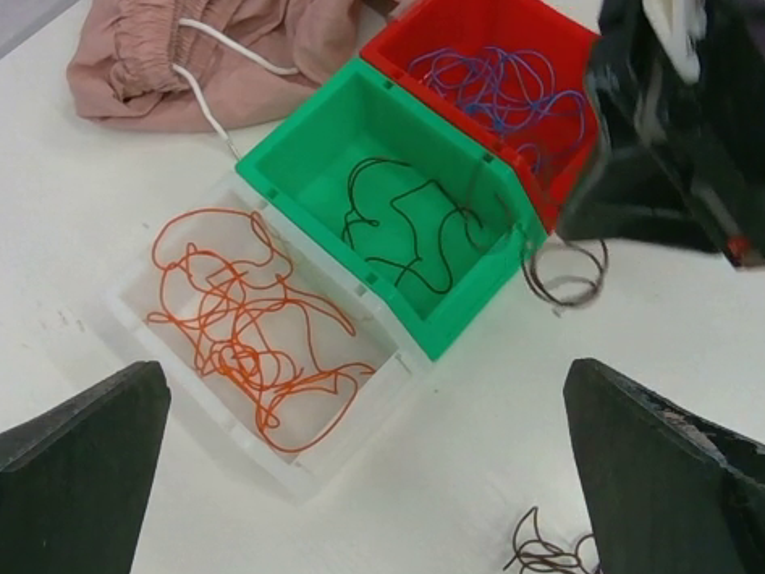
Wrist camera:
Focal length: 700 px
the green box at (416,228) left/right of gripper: right
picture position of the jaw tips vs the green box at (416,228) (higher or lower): lower
